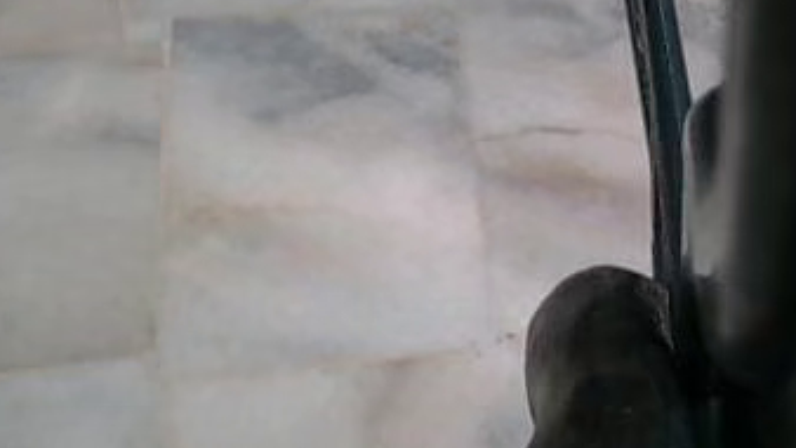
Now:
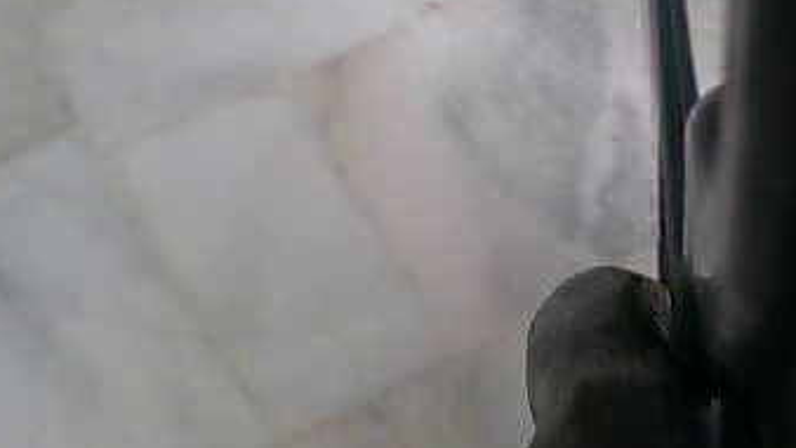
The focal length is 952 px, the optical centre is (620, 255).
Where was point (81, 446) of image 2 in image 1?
out of view
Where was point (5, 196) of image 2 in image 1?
[58, 397]
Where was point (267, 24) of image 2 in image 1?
[356, 311]
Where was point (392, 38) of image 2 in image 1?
[462, 355]
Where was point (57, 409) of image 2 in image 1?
out of view
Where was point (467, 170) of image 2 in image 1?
out of view
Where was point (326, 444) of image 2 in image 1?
out of view
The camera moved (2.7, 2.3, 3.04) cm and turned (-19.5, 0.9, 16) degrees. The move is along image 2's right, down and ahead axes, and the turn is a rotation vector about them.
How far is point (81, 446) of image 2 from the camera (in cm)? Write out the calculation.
Match in image 1: out of view, so can't triangulate
Estimated depth ≈ 69.5 cm
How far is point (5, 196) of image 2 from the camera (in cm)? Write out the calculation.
Match in image 1: (58, 397)
Lens distortion: small
Corrected for the turn = (58, 397) rotated by (19.5, -0.9, -16) degrees = (65, 226)
Disparity in x = 65 - 5 = 60 px
Pixels from centre = 65 - 620 = -555 px
Depth = (focal length × move right - pixels from centre × move ahead) / disparity = (952 × 2.7 - (-555) × 3.04) / 60 = (2570.4 - (-1687.2)) / 60 = 4257.6 / 60 = 71.0 cm
